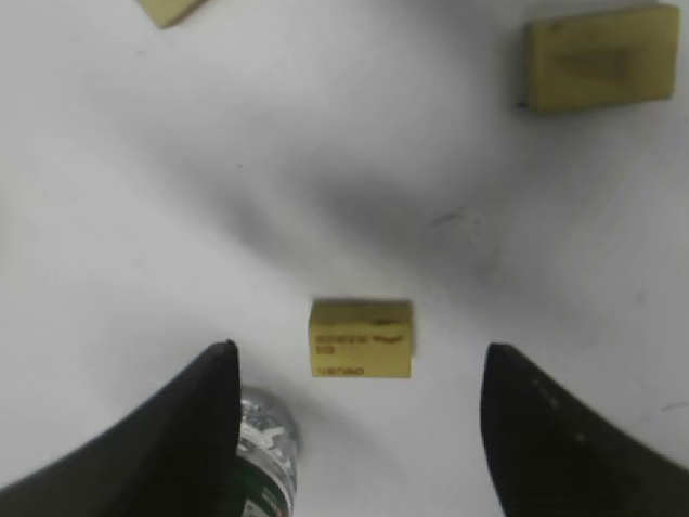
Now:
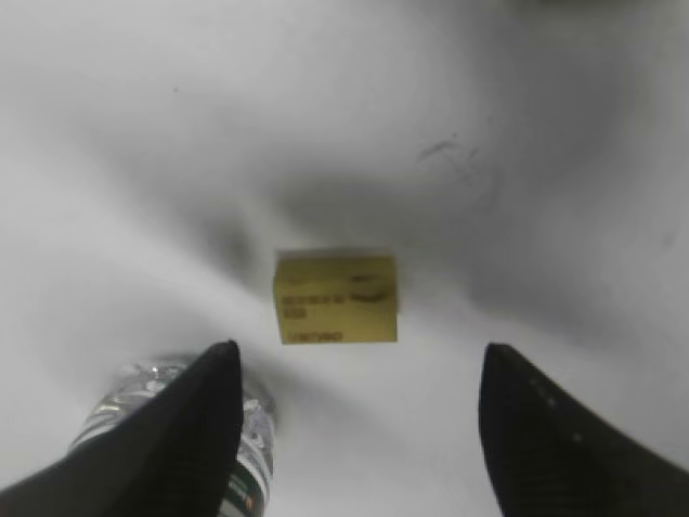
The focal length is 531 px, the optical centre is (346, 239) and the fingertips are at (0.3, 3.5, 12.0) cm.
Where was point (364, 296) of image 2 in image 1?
[384, 337]
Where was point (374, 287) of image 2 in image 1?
[393, 330]
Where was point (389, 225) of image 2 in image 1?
[407, 279]
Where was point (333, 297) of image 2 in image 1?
[357, 337]
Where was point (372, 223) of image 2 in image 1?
[393, 276]
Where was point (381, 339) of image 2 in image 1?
[397, 375]
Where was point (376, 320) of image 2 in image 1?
[393, 358]
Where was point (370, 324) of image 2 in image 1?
[388, 362]
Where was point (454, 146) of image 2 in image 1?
[461, 217]
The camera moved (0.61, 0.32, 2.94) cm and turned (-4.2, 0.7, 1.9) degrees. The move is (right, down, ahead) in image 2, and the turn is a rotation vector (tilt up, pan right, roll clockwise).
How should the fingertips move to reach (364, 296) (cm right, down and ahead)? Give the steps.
In image 1: (384, 337)
Lens distortion: small
Corrected for the turn = (384, 337) rotated by (4.2, -0.7, -1.9) degrees = (380, 296)
Disparity in x = 380 - 364 = 16 px
Pixels from centre = 380 - 346 = 34 px
Depth = (focal length × move right - pixels from centre × move ahead) / disparity = (531 × 0.61 - 34 × 2.94) / 16 = (323.91 - 99.96) / 16 = 223.95 / 16 = 14.0 cm
Right of the camera = (x - centre x) × depth / focal length = (364 - 346) × 14.0 / 531 = 0.5 cm
Down from the camera = (y - centre y) × depth / focal length = (296 - 239) × 14.0 / 531 = 1.5 cm
Offset = (right, down, depth) - fingertips = (0.5, 1.5, 14.0) - (0.3, 3.5, 12.0) = (0.2, -2.0, 2.0) cm
Would closing now pinch that exact spot? no
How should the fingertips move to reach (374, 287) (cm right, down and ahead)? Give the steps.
In image 1: (393, 330)
Lens distortion: small, but there's too little parallax to triangulate reliably
Depth by eye ≈ 13.9 cm
Right of the camera = (x - centre x) × depth / focal length = (374 - 346) × 13.9 / 531 = 0.7 cm
Down from the camera = (y - centre y) × depth / focal length = (287 - 239) × 13.9 / 531 = 1.3 cm
Offset = (right, down, depth) - fingertips = (0.7, 1.3, 13.9) - (0.3, 3.5, 12.0) = (0.4, -2.2, 1.9) cm
Would closing now pinch that exact spot? no
